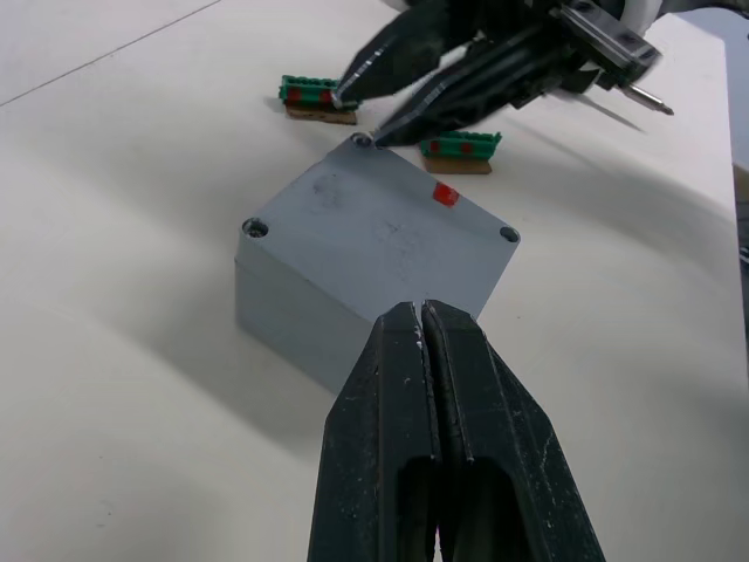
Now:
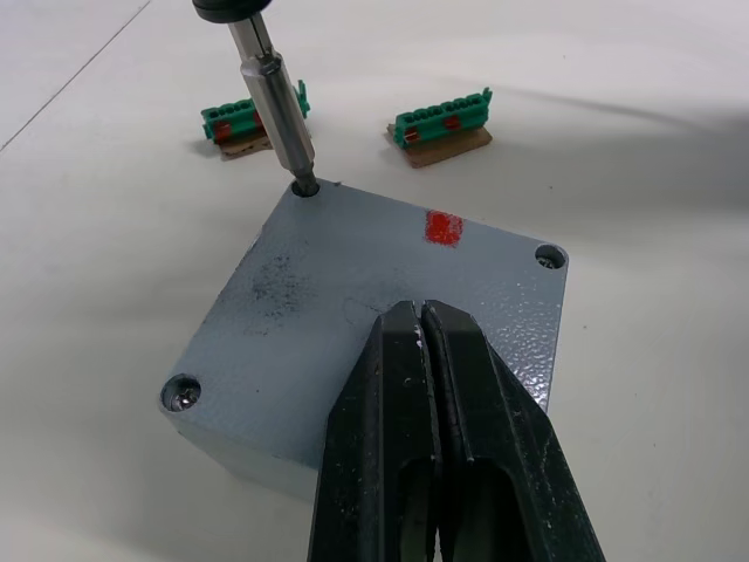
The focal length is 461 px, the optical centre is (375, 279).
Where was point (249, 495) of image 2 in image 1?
[253, 339]
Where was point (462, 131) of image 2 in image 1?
[471, 158]
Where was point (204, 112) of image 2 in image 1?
[284, 77]
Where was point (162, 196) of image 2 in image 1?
[233, 127]
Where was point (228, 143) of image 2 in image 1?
[294, 106]
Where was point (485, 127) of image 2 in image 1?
[489, 161]
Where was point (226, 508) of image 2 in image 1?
[234, 342]
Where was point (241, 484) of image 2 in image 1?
[249, 331]
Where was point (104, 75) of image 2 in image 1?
[208, 24]
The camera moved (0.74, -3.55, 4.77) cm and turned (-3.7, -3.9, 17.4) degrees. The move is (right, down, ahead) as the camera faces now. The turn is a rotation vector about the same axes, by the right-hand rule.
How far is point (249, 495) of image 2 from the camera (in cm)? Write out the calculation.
Match in image 1: (253, 339)
Lens distortion: small
Without the rotation = (253, 339) rotated by (3.7, 3.9, -17.4) degrees = (305, 337)
Parallax in y = 337 - 495 = -158 px
Pixels from centre = 337 - 279 = 58 px
Depth = (focal length × move down - pixels from centre × move ahead) / parallax = (461 × (-3.55) - 58 × 4.77) / (-158) = (-1636.55 - 276.66) / (-158) = -1913.21 / (-158) = 12.1 cm
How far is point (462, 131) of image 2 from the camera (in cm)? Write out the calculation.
Match in image 1: (471, 158)
Lens distortion: small
Without the rotation = (471, 158) rotated by (3.7, 3.9, -17.4) degrees = (459, 95)
Parallax in y = 95 - 131 = -36 px
Pixels from centre = 95 - 279 = -184 px
Depth = (focal length × move down - pixels from centre × move ahead) / parallax = (461 × (-3.55) - (-184) × 4.77) / (-36) = (-1636.55 - (-877.68)) / (-36) = -758.87 / (-36) = 21.1 cm
